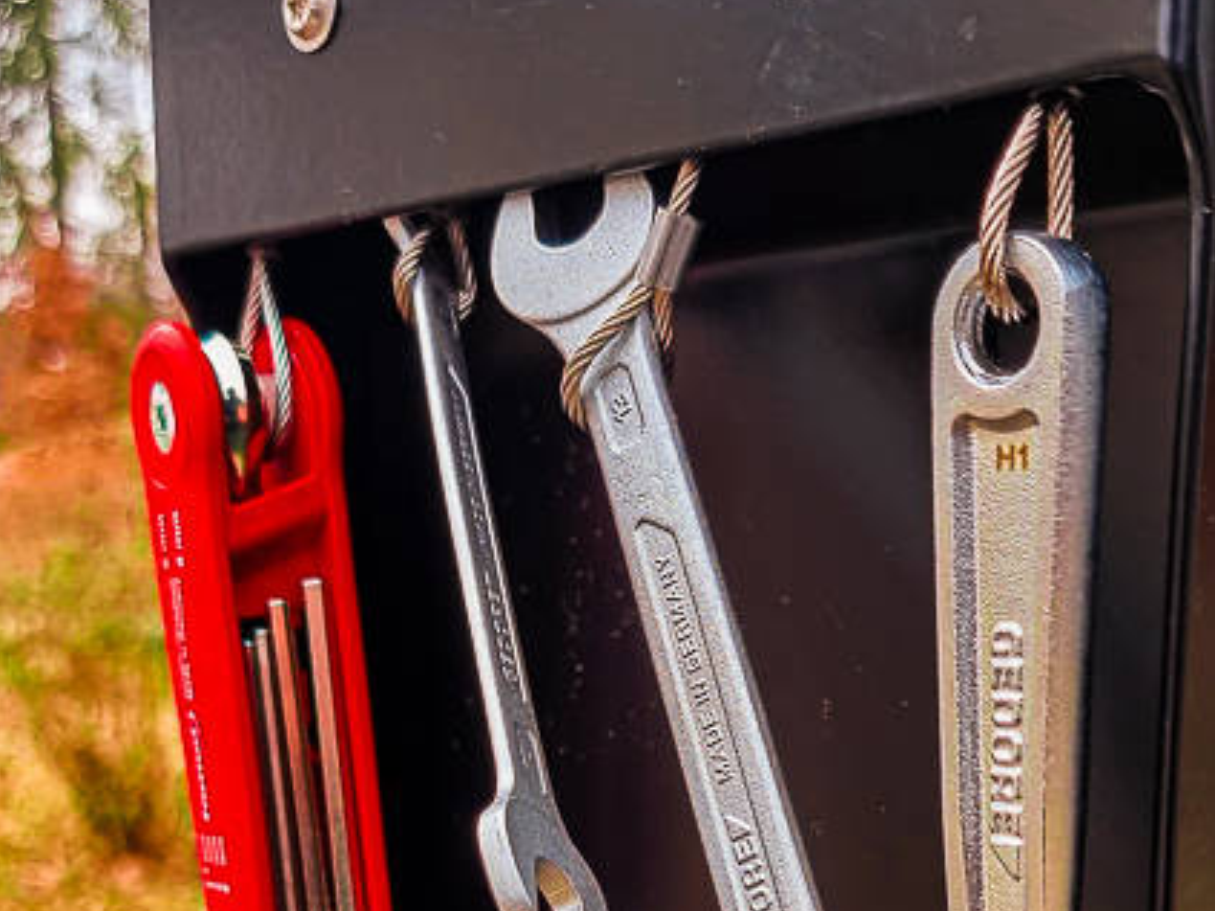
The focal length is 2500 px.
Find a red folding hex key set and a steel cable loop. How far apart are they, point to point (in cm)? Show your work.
Red folding hex key set: at (265, 668), depth: about 37.4 cm
Steel cable loop: at (633, 303), depth: about 32.8 cm
Difference in the image plane: about 7.0 cm
Depth difference = 37.4 - 32.8 = 4.6 cm
Straight-line distance = sqrt(difference in the image plane^2 + depth difference^2) = sqrt(7.0^2 + 4.6^2) = 8.4 cm
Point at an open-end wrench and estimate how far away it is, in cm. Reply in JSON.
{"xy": [765, 909], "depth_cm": 31.8}
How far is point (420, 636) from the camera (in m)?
0.393
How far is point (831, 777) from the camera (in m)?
0.340
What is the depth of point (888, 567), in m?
0.330
